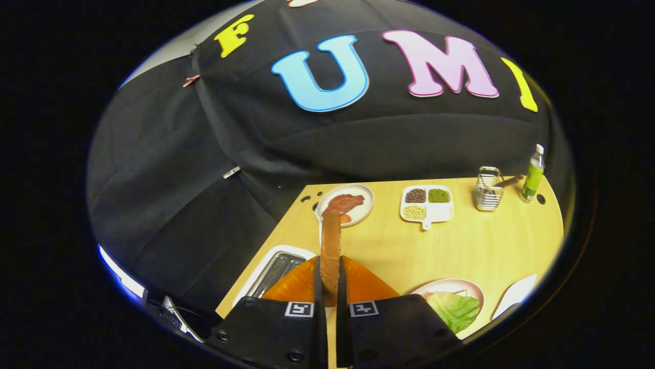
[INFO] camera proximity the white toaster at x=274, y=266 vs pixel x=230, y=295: white toaster at x=274, y=266
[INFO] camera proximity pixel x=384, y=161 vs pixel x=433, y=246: pixel x=433, y=246
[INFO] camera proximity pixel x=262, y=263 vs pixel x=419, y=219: pixel x=262, y=263
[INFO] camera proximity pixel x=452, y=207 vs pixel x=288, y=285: pixel x=288, y=285
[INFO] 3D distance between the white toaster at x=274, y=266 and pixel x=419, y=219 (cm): 37.9
